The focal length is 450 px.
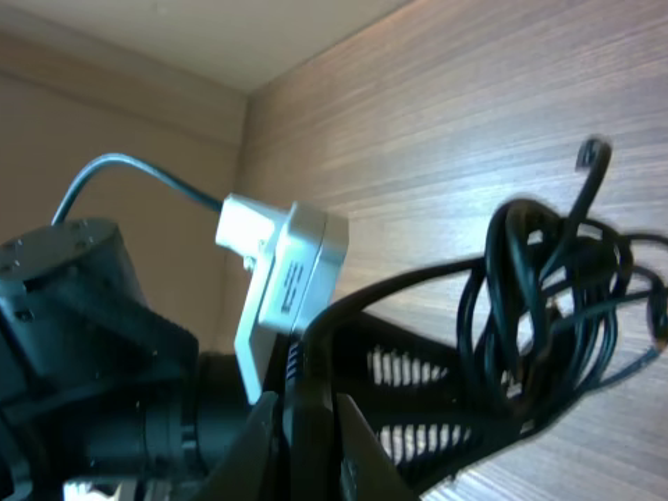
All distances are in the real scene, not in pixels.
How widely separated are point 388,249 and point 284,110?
393mm

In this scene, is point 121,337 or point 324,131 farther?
point 324,131

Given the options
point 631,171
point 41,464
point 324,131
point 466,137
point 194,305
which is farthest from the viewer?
point 194,305

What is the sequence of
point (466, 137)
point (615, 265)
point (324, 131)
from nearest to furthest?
point (615, 265) < point (466, 137) < point (324, 131)

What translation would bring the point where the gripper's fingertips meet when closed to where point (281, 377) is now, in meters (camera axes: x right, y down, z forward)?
(-0.015, 0.015, 0.082)

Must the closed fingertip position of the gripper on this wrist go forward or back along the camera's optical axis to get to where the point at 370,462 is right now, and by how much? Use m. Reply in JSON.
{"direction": "back", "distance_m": 0.030}

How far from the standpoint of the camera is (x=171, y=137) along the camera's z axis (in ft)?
2.772

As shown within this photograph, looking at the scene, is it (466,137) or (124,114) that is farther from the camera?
(124,114)

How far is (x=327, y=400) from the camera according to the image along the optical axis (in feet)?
0.278

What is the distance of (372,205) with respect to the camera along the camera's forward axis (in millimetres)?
585

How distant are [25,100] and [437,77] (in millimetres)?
655

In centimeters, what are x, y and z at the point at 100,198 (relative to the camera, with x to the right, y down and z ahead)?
(-41.2, -9.2, 77.2)

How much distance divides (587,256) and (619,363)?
0.231 meters

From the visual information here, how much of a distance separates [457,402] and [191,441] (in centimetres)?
11.0

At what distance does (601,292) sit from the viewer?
16.9cm

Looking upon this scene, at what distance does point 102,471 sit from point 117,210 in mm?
687

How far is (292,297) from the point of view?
0.160 m

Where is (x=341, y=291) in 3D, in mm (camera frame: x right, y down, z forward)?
(9, 55, 609)

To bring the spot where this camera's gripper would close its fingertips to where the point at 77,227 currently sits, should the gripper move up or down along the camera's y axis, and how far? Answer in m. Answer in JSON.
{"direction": "up", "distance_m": 0.045}

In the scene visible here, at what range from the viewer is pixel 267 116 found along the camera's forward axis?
0.864 m

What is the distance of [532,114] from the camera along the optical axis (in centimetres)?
42.4

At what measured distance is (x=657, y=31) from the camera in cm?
35.2

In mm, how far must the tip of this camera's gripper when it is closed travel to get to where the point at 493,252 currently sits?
95

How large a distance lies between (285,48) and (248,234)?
65.2cm

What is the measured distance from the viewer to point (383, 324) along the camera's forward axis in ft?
0.699

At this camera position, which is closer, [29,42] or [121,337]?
[121,337]

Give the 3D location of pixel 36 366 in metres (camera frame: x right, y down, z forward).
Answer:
(-0.117, 0.046, 0.170)
